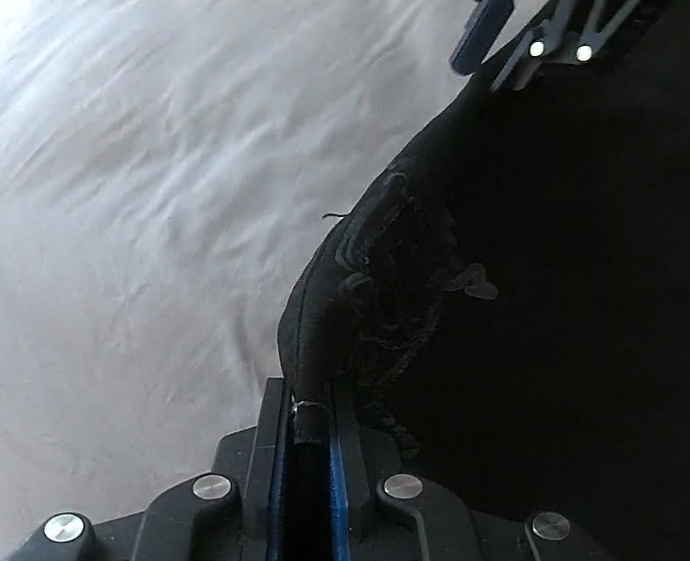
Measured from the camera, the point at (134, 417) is 26.2 cm away.
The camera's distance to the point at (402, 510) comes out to 7.4 cm.
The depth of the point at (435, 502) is 7.5 cm.
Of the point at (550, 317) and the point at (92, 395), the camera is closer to the point at (550, 317).
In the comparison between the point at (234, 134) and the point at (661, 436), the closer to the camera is the point at (661, 436).
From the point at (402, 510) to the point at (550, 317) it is 15.9 cm.
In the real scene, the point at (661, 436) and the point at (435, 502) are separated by 17.3 cm, point to point.
